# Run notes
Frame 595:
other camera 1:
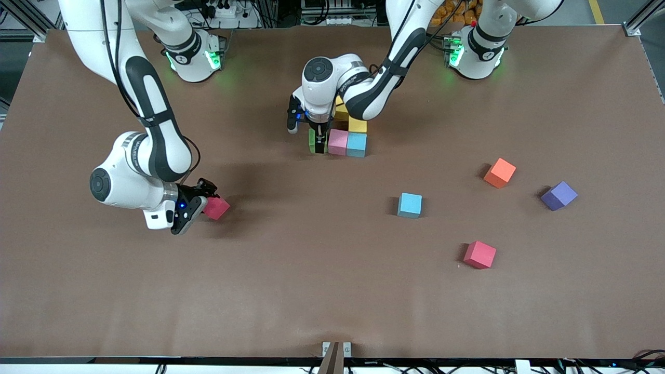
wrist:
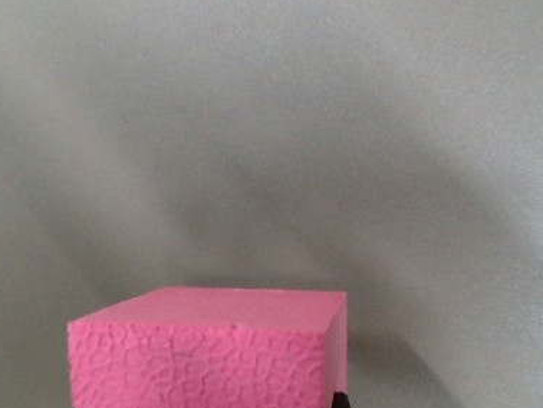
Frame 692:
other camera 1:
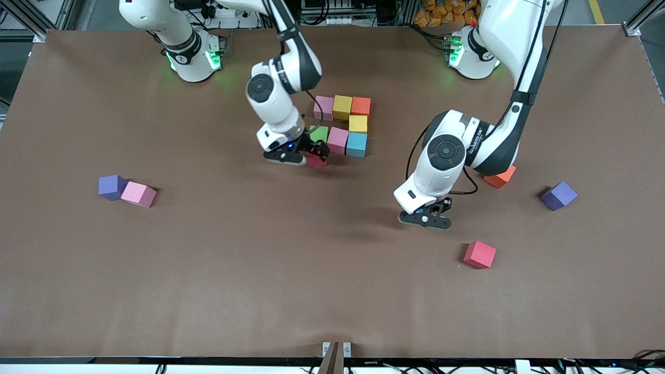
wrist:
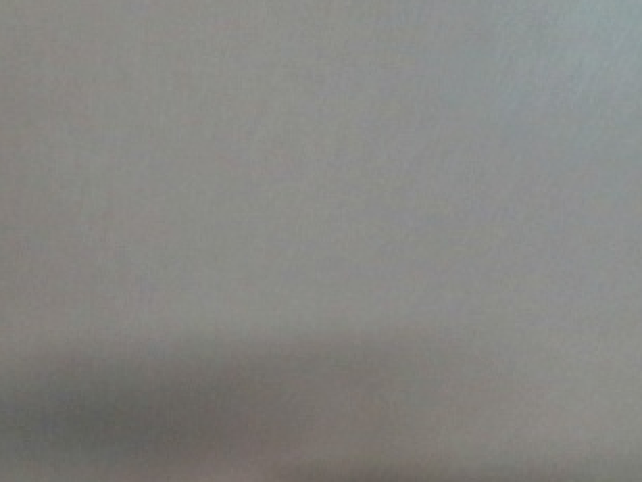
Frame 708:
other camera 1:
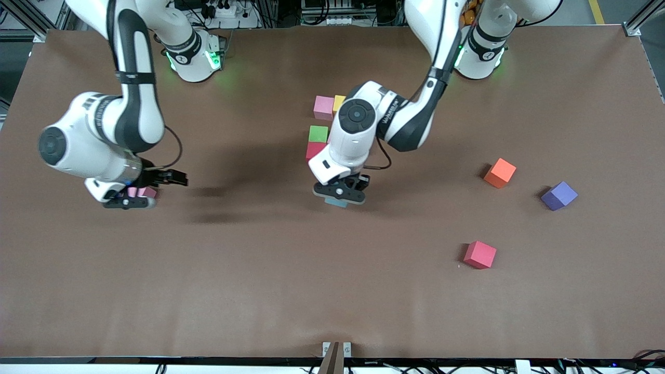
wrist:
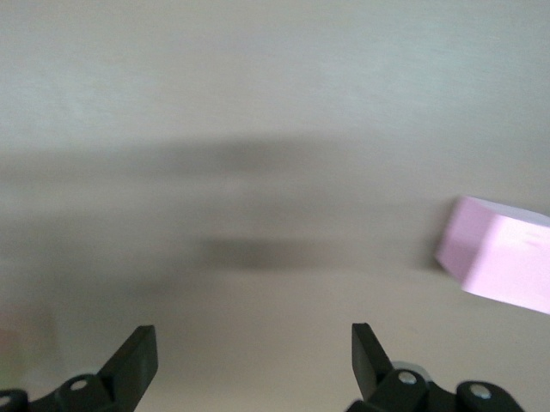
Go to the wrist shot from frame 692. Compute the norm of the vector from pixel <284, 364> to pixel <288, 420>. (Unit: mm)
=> 15 millimetres.
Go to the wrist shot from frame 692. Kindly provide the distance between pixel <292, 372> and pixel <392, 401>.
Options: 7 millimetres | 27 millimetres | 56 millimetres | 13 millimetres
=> 27 millimetres
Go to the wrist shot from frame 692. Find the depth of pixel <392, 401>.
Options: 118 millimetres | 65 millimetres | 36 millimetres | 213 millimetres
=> 213 millimetres
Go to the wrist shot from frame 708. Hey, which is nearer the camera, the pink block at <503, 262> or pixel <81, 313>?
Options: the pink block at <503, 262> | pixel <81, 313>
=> the pink block at <503, 262>
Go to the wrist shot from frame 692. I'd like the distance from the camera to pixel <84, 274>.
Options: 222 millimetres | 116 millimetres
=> 222 millimetres
